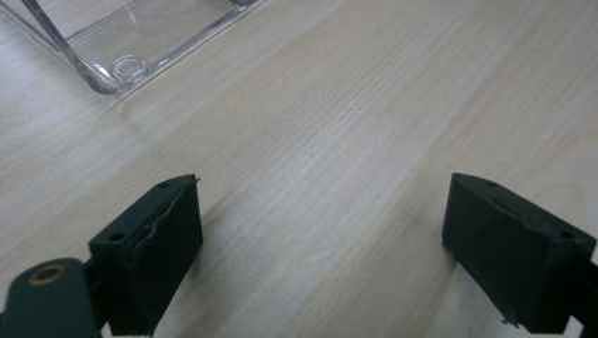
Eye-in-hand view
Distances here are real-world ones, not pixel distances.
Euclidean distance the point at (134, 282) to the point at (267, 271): 5.0 centimeters.
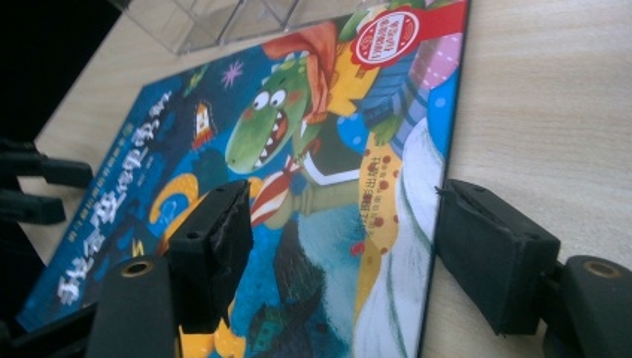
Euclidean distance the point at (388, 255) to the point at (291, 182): 6.2 centimeters.
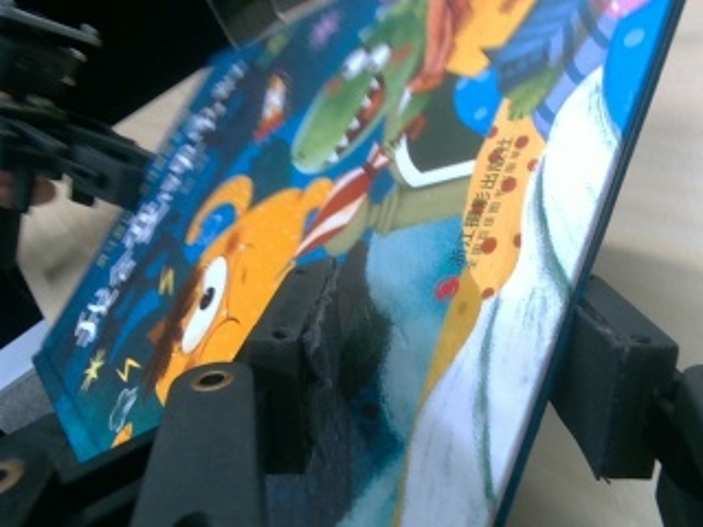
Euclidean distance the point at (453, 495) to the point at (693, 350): 10.9 centimeters.
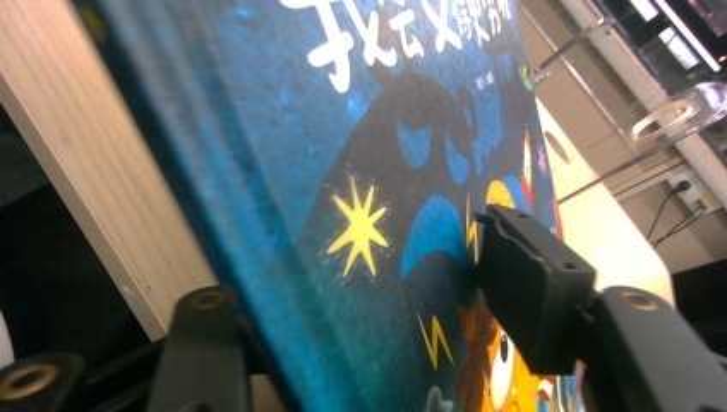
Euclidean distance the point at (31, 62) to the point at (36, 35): 1.4 centimeters.
